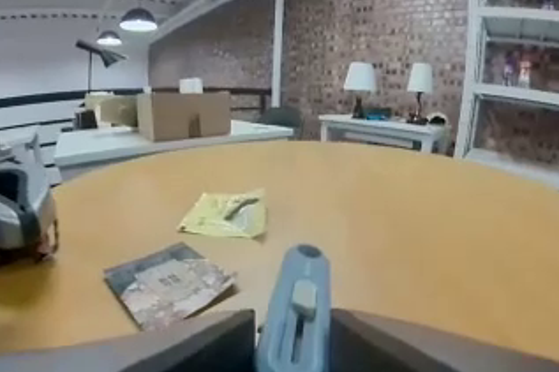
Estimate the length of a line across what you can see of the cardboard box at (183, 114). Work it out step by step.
Actual size ≈ 12.3 cm
Opposite edges: (183, 94), (183, 138)
Size in pixels = 138 − 94 = 44 px
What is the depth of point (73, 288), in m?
0.171
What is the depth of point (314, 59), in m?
2.603
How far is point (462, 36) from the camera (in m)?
1.655
